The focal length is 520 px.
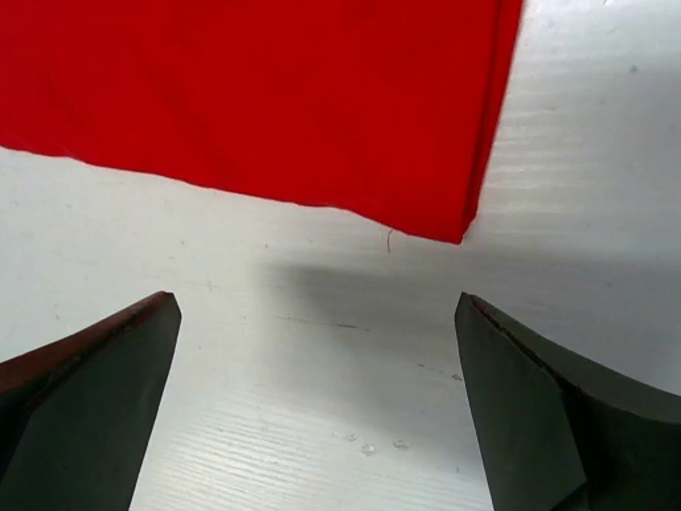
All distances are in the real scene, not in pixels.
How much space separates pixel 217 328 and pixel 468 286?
10.9cm

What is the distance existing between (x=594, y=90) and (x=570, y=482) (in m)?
0.091

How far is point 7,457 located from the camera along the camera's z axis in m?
0.073

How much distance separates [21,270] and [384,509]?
213 mm

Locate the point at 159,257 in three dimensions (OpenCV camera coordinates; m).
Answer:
(-0.075, 0.001, 0.215)

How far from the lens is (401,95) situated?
143mm

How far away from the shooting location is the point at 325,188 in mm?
166

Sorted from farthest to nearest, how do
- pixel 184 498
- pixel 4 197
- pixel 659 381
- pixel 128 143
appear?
1. pixel 184 498
2. pixel 4 197
3. pixel 128 143
4. pixel 659 381

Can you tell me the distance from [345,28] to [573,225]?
0.269 feet

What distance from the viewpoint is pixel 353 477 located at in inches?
8.49

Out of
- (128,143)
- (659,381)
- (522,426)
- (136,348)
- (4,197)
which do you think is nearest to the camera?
(522,426)

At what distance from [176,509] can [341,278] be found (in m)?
0.199

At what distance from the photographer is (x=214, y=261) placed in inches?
7.95

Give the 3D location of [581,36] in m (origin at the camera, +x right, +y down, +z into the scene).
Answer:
(0.057, -0.052, 0.121)

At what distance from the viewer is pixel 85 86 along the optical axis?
7.61 inches

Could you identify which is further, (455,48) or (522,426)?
(455,48)

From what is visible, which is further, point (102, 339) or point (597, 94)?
point (597, 94)

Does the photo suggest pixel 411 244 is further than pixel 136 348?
Yes

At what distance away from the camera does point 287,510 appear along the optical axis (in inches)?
9.64

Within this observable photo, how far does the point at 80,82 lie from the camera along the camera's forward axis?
0.634 ft

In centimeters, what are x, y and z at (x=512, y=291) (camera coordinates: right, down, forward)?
(5.1, 1.1, 15.3)

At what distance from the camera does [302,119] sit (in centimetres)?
15.9

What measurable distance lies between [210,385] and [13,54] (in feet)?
0.523
